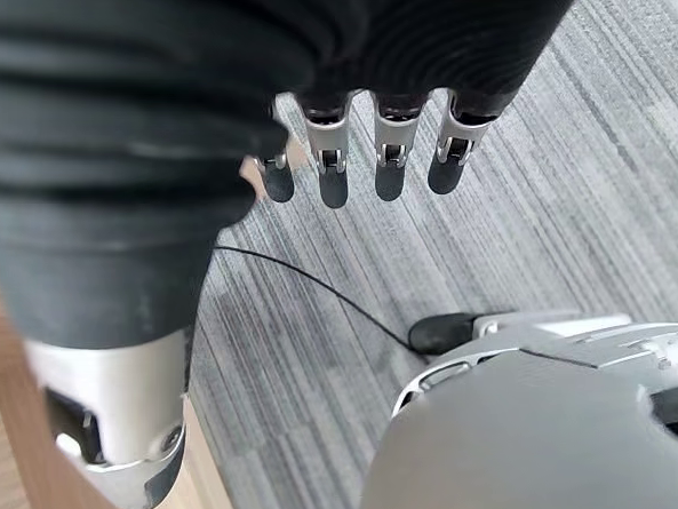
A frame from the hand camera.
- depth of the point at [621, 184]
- 0.537 metres
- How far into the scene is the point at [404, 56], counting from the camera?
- 0.074 metres
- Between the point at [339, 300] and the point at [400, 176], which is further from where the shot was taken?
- The point at [339, 300]
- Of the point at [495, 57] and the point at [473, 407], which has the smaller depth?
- The point at [495, 57]
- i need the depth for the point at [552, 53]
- 0.570 metres
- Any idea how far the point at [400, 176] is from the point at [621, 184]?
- 0.516 metres
